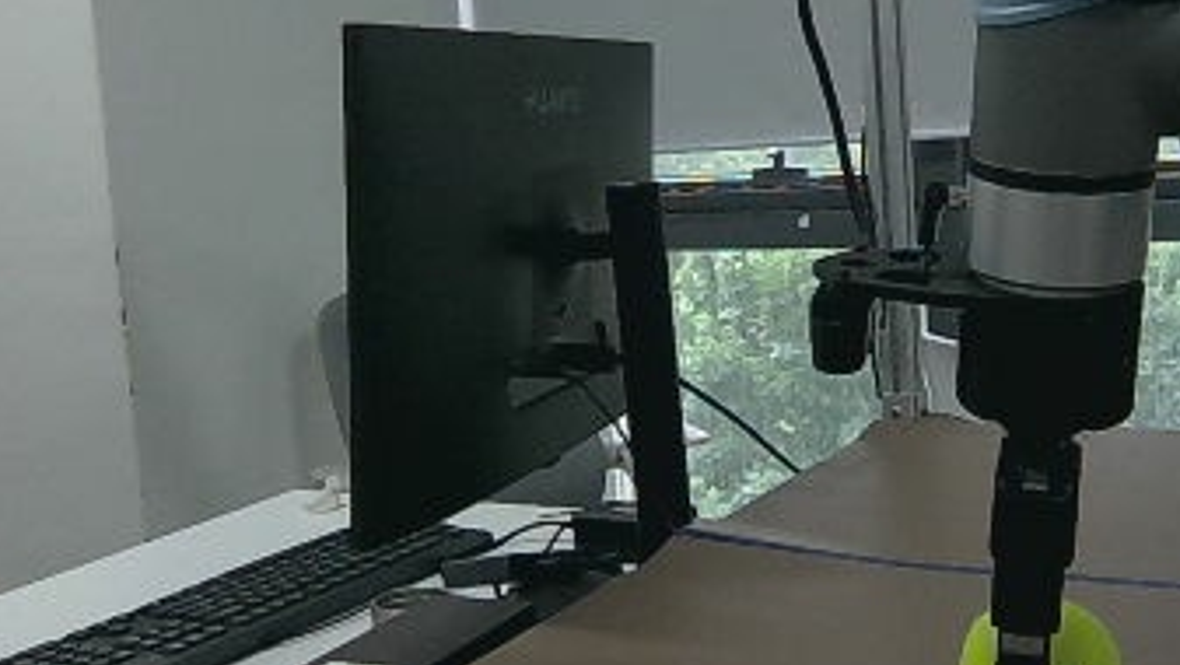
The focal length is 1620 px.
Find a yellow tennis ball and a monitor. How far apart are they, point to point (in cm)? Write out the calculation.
Yellow tennis ball: pixel (1087, 663), depth ≈ 69.1 cm
Monitor: pixel (488, 138), depth ≈ 110.3 cm
Offset in the image plane ≈ 41.3 cm
Depth offset = 110.3 − 69.1 = 41.2 cm
Straight-line distance = √(offset in the image plane² + depth offset²) = √(41.3² + 41.2²) = 58.3 cm
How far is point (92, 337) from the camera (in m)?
2.242
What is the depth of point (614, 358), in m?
1.274
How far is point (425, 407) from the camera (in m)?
1.024
